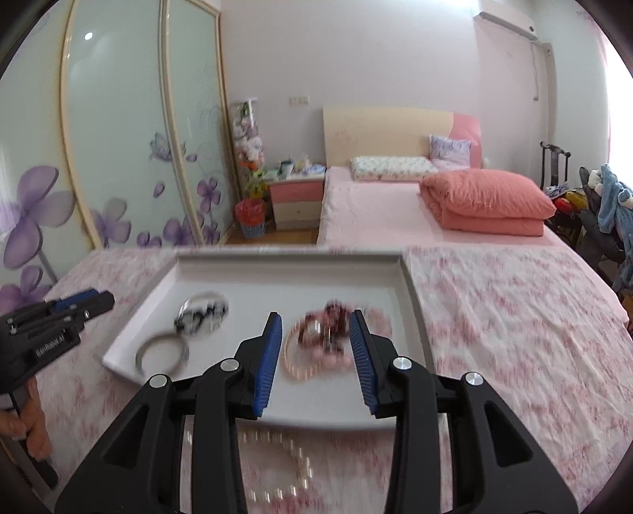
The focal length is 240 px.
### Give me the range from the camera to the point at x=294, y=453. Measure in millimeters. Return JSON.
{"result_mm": 136}

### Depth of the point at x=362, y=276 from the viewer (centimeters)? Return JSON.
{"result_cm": 29.9}

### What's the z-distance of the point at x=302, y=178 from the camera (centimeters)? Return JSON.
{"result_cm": 187.1}

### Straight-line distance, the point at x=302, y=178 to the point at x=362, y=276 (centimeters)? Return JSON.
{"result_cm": 170.9}

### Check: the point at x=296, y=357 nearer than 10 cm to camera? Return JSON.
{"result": false}

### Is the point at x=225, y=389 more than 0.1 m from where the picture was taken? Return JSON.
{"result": false}

